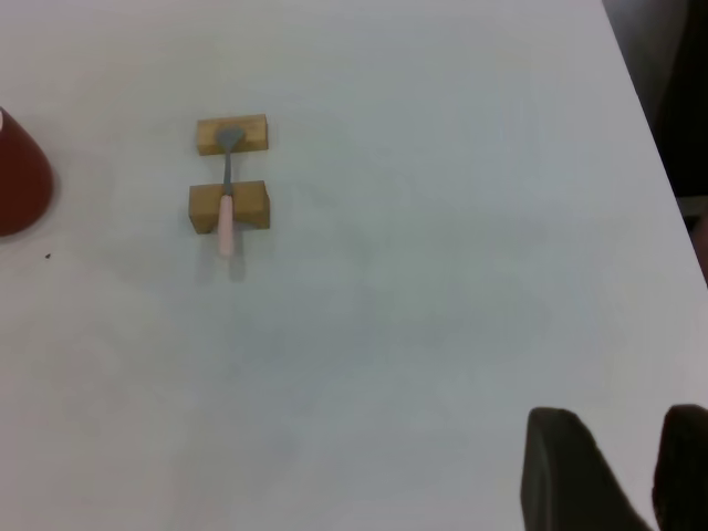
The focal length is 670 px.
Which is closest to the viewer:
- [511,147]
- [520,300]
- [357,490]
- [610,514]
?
[610,514]

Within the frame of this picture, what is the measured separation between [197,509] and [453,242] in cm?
28.2

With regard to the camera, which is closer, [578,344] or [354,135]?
[578,344]

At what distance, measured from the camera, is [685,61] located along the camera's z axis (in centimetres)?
115.2

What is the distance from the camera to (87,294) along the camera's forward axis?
540mm

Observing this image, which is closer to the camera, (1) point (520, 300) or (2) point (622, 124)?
(1) point (520, 300)

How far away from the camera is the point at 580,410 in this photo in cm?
48.2

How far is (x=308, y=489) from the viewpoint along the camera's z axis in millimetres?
458

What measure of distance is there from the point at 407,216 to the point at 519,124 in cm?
14.8

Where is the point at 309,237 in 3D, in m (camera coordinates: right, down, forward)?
(-0.033, -0.029, 0.564)

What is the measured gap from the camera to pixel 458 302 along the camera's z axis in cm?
52.9

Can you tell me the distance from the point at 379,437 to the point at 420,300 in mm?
115

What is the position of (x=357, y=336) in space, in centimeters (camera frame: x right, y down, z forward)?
(0.8, 5.1, 51.6)

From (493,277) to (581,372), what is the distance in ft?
0.322

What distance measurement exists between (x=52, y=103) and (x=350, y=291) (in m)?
0.353

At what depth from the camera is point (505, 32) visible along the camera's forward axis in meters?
0.688

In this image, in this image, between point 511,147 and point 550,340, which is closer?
point 550,340

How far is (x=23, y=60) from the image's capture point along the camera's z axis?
68.1 centimetres

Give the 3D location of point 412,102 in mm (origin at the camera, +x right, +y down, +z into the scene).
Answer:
(61, -161, 641)

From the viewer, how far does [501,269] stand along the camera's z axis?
21.42 inches

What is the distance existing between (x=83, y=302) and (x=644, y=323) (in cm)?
43.6

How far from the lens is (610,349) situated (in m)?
0.507

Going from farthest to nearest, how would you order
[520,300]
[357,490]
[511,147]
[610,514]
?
1. [511,147]
2. [520,300]
3. [357,490]
4. [610,514]
